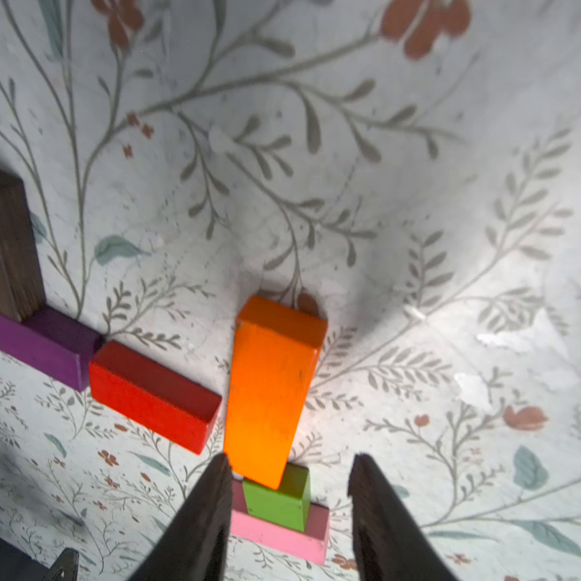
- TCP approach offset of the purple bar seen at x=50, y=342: 57 millimetres
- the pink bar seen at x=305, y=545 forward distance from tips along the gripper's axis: 34 millimetres
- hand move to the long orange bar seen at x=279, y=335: 6 millimetres to the left, 27 millimetres up, 25 millimetres forward
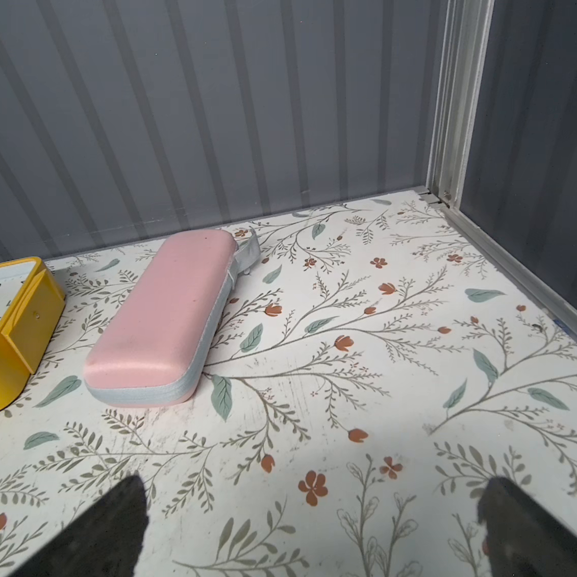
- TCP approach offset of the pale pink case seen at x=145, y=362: 119 millimetres
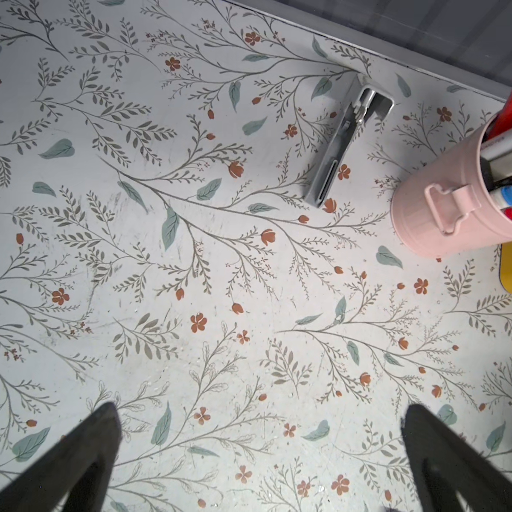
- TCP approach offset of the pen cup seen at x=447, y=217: 163 millimetres
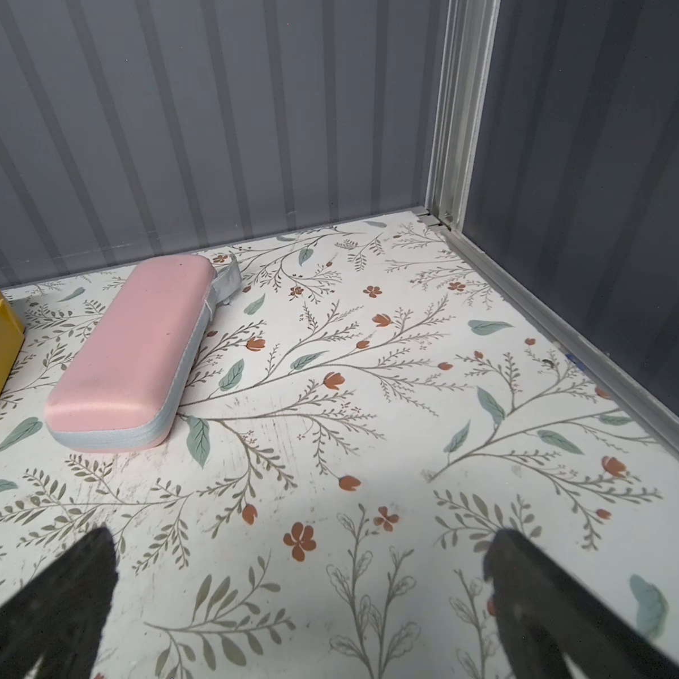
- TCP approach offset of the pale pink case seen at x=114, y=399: 121 millimetres
